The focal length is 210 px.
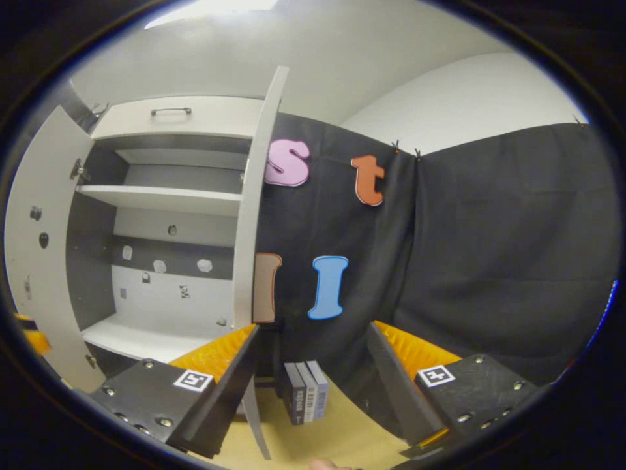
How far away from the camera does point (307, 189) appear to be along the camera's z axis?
83.0cm

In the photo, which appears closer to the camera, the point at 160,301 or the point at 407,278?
the point at 160,301

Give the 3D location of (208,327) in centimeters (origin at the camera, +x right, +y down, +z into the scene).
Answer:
(-37.7, 37.7, 62.5)

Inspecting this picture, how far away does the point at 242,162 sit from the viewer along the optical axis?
0.576 meters

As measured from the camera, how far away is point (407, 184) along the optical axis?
38.89 inches

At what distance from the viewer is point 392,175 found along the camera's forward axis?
0.965m

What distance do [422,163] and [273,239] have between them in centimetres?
92.1

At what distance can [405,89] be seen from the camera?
1359mm

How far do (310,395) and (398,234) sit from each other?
0.832 m

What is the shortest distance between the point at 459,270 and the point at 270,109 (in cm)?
89.6

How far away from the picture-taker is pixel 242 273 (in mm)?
155

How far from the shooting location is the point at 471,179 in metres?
0.718

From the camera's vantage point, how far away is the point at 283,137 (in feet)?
2.669

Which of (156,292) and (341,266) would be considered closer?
(156,292)

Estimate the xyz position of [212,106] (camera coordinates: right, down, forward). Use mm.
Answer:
(-251, -372, 393)

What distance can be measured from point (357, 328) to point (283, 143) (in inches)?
39.47

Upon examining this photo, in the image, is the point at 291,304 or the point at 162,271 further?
the point at 291,304

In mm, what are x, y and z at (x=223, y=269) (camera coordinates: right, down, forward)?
(-306, 135, 665)

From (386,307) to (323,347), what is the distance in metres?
0.376

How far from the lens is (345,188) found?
883 mm

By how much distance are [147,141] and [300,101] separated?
2.010m

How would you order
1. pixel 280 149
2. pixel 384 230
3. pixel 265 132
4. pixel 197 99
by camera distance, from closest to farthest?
1. pixel 265 132
2. pixel 197 99
3. pixel 280 149
4. pixel 384 230

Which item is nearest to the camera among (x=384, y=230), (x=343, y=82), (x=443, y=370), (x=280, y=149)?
(x=443, y=370)
